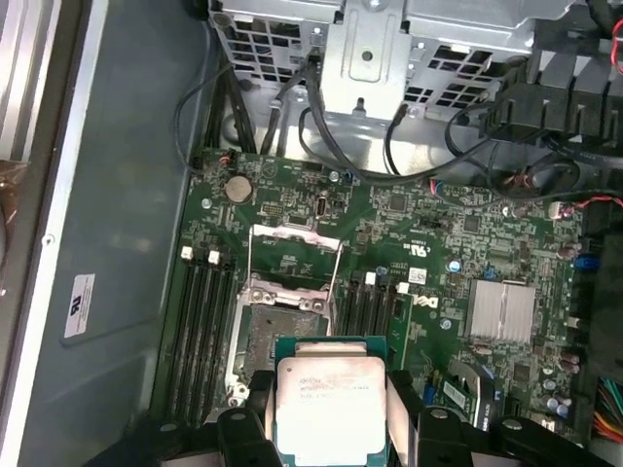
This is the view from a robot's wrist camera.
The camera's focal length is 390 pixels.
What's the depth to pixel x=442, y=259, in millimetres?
About 294 mm.
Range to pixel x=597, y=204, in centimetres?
Looks like 28.5 cm.
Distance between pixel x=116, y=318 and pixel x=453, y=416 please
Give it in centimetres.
Straight line: 19.3 cm.
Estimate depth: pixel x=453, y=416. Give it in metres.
That's 0.108 m.
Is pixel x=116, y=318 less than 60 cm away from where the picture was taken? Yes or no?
yes
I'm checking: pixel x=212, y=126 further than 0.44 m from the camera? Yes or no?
no
